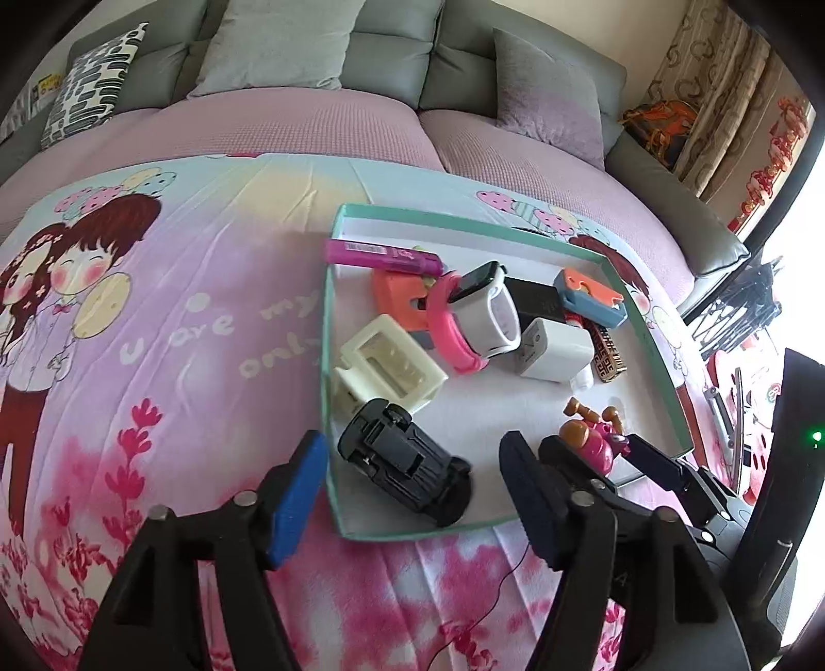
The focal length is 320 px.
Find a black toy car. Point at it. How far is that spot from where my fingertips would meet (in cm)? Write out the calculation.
Where the fingertips would meet: at (410, 438), depth ≈ 13.1 cm
Black toy car: at (404, 466), depth ≈ 13.4 cm
Forward = object depth - fingertip depth = 13.4 - 13.1 = 0.3 cm
Right of the fingertips ≈ -0.3 cm
Down from the fingertips ≈ 1.4 cm
Total distance = √(forward² + right² + down²) = √(0.3² + (-0.3)² + 1.4²) = 1.5 cm
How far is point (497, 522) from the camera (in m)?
0.151
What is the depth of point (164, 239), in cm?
20.0
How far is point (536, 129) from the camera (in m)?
0.651
